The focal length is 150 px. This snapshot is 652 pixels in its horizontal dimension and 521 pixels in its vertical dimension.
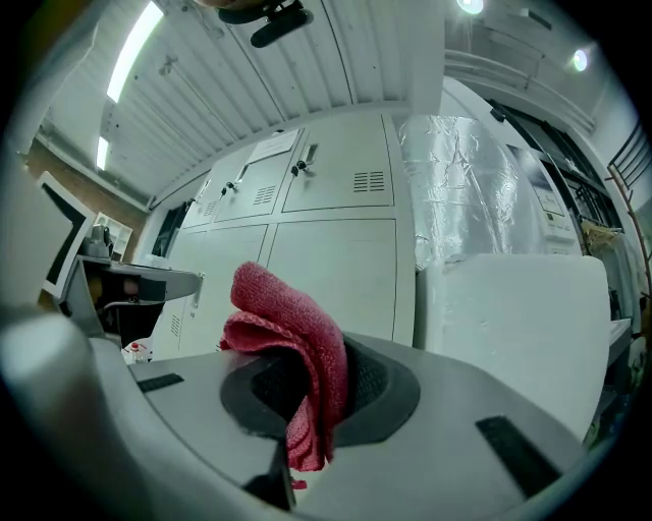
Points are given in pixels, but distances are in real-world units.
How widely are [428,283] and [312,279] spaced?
20.6cm

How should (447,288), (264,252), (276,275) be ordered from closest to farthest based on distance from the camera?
(447,288)
(276,275)
(264,252)

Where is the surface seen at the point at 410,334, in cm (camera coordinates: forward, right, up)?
(20.5, 13.1, -11.9)

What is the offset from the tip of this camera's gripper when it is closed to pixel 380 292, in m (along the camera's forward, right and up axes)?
(0.134, 0.097, -0.005)

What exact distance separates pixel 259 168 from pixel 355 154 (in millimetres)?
343

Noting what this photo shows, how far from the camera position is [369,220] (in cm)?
28.9

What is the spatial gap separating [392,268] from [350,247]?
8.3cm

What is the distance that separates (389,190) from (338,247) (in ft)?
0.543

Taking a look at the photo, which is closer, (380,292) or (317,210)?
(380,292)

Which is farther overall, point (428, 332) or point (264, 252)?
point (264, 252)

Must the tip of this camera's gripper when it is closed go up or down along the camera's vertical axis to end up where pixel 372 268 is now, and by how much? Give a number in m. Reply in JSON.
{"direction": "up", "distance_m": 0.034}

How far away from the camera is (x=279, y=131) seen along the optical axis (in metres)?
0.609

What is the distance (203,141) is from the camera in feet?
4.845

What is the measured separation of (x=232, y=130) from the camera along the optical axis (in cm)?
138.3

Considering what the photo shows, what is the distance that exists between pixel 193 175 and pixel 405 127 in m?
2.956

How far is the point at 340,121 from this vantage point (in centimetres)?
44.6

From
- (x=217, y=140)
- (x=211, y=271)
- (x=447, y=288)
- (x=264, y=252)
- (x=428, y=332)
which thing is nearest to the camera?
(x=447, y=288)

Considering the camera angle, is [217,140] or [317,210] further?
[217,140]

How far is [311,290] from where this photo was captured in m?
0.277

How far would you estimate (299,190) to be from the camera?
0.375 metres

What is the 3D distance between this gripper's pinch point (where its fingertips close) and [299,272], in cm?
19.7

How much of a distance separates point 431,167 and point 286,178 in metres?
0.428

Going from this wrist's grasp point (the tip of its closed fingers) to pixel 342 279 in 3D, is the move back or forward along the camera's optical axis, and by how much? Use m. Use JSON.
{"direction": "forward", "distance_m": 0.160}

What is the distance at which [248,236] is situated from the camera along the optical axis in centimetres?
37.7

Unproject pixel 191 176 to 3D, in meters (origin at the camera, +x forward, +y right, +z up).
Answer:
(1.885, -2.224, 1.340)

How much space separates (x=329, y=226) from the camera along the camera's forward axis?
1.019 feet

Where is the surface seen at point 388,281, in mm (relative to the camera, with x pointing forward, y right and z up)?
(242, 105, -40)
